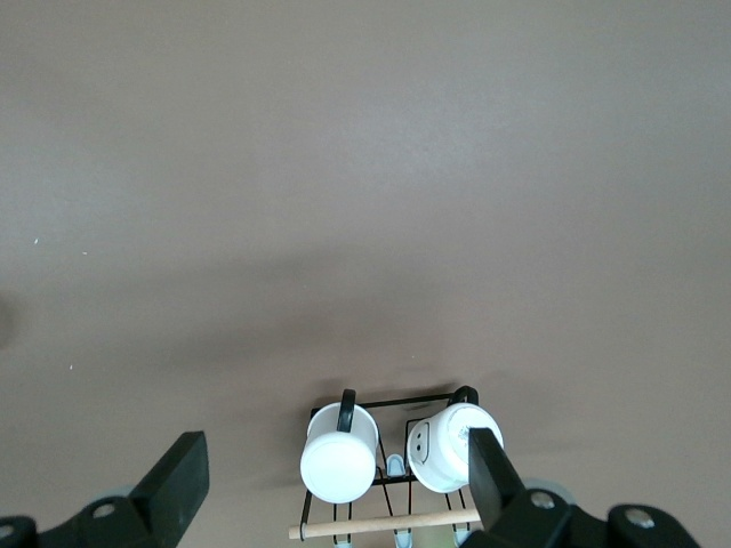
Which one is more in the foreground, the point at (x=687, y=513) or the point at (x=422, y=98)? point at (x=422, y=98)
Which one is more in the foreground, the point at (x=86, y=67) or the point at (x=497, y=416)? point at (x=86, y=67)
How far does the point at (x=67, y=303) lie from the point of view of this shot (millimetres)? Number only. 618
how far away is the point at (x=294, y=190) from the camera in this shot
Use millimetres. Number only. 584
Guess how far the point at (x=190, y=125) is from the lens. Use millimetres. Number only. 565
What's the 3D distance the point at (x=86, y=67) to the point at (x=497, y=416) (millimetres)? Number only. 729
